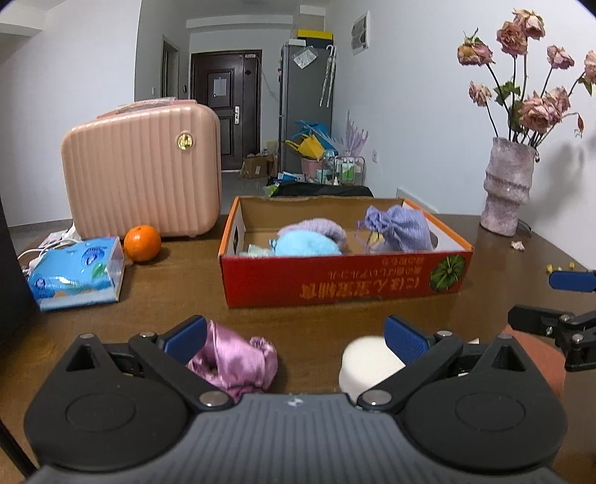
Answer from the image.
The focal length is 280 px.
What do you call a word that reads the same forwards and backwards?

A palindrome

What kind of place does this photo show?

It shows the inside of a home, with a front door at the far end.

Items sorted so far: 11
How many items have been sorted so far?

11 items

is the pink suitcase at (143,168) further away than 230mm from cam
Return a boolean.

True

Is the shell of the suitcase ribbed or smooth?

Ribbed

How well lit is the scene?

Fairly bright and even

From the camera's point of view, is pixel (421,290) more than 200mm away? Return a boolean.

True

